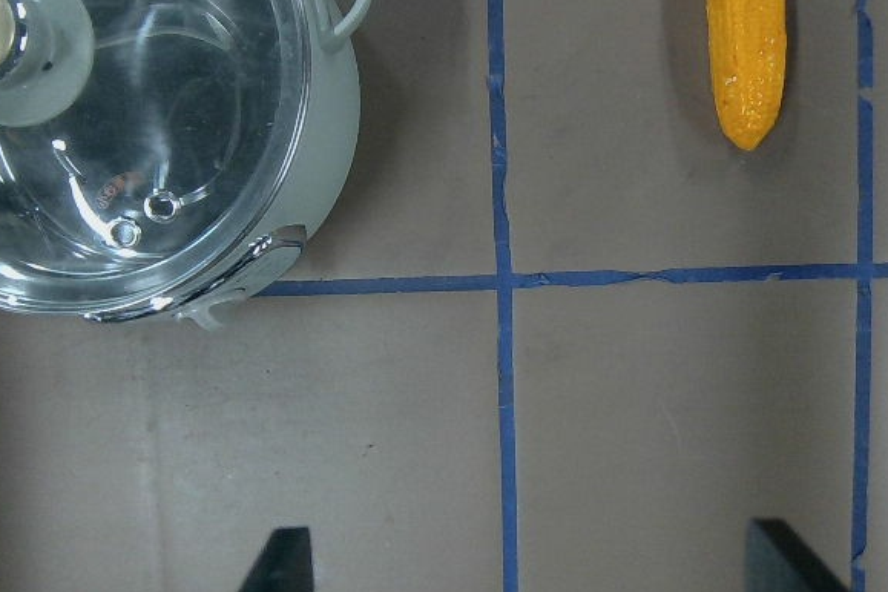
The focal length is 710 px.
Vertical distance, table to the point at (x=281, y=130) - 13.3 cm
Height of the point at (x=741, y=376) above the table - 0.0 cm
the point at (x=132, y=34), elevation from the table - 9.3 cm
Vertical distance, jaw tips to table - 31.5 cm
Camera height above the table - 46.9 cm
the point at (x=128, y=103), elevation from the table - 9.8 cm
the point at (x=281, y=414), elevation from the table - 0.0 cm
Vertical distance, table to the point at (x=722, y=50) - 2.9 cm
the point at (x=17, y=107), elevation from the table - 16.0 cm
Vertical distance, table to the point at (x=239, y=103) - 9.6 cm
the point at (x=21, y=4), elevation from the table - 18.9 cm
